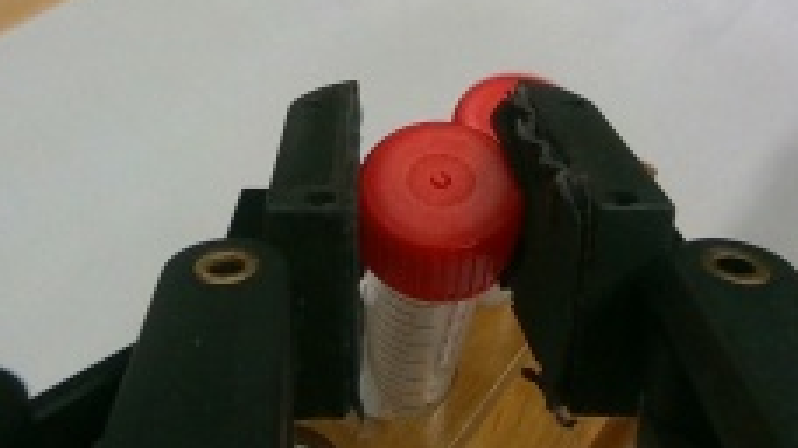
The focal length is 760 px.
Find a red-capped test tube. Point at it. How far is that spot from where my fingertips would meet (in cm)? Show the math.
Where the fingertips would meet: at (428, 174), depth ~ 11.4 cm
Red-capped test tube: at (439, 190), depth ~ 8.5 cm
Forward = object depth - fingertip depth = 8.5 - 11.4 = -2.9 cm
Right of the fingertips ~ -0.1 cm
Down from the fingertips ~ 0.0 cm
Straight-line distance = sqrt(forward**2 + right**2 + down**2) = sqrt((-2.9)**2 + (-0.1)**2 + 0.0**2) = 2.9 cm
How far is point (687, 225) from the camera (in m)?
0.267
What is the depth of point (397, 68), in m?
0.322
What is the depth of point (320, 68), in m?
0.322
